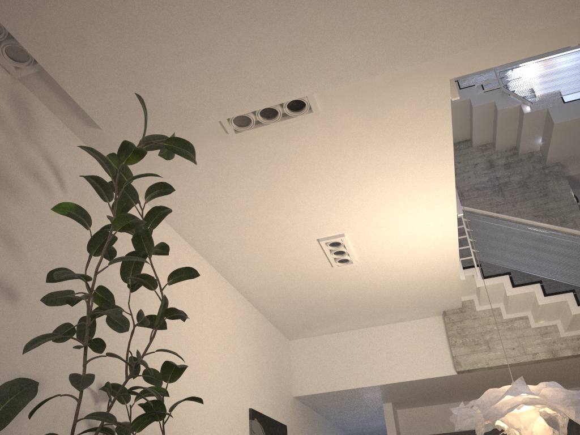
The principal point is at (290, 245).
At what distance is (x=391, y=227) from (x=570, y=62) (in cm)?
418

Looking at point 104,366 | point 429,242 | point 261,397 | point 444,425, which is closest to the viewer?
point 104,366

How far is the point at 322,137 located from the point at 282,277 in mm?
2276

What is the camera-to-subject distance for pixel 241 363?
547 centimetres

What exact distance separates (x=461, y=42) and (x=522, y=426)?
8.83 ft

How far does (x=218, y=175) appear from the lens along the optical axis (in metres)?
3.94

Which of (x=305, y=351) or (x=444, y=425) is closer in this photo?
(x=305, y=351)

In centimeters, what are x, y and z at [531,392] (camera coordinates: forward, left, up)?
(356, -171, -104)

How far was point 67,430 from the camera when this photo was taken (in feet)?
9.24

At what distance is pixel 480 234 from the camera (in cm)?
617

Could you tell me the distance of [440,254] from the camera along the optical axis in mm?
5342

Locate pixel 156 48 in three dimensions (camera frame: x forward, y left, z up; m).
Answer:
(2.74, 0.73, 1.07)

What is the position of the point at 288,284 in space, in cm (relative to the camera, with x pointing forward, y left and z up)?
(574, 2, -45)

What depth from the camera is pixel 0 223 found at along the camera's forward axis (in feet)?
8.73

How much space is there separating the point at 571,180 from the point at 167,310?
22.7ft

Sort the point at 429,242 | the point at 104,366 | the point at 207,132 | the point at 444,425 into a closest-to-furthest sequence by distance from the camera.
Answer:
the point at 104,366
the point at 207,132
the point at 429,242
the point at 444,425

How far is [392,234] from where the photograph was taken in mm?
4901

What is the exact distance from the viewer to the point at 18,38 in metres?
2.63

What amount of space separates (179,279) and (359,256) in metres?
2.76

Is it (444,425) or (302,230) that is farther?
(444,425)

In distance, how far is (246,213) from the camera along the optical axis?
14.5 ft

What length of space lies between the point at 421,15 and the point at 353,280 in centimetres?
351

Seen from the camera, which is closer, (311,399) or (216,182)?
(216,182)
